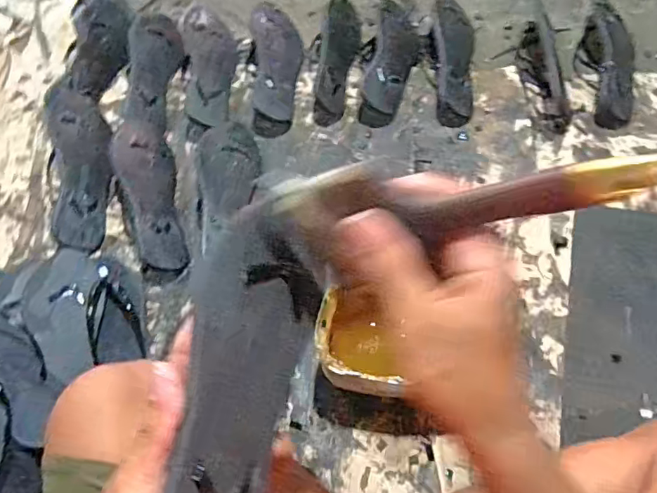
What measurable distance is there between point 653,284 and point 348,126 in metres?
0.47

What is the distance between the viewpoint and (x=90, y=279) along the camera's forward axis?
693 mm

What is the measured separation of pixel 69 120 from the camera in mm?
770

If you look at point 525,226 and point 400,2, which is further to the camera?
point 400,2

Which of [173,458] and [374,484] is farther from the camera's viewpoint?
[374,484]

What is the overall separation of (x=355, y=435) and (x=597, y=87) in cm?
59.0

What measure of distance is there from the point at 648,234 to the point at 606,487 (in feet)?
1.20

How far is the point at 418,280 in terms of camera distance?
0.896ft

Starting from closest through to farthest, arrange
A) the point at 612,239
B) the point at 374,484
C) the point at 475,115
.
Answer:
the point at 374,484 < the point at 612,239 < the point at 475,115

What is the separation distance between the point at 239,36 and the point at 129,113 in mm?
227

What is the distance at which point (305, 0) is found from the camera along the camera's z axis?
0.93 m

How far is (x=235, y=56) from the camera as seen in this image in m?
0.86

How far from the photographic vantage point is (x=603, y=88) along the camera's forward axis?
740mm

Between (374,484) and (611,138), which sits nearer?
(374,484)

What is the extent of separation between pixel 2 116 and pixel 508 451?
2.965ft

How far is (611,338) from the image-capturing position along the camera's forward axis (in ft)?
2.10

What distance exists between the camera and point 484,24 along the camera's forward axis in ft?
2.78

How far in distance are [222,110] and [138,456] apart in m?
0.63

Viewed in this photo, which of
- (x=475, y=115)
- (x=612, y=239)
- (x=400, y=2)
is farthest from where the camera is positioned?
(x=400, y=2)

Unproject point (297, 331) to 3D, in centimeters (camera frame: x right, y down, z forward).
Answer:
(-1.9, 5.3, 34.0)

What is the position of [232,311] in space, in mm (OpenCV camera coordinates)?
(-53, 36, 302)

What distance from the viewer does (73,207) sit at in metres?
0.74

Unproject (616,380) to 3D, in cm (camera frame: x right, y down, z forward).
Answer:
(33.6, 15.6, 61.7)
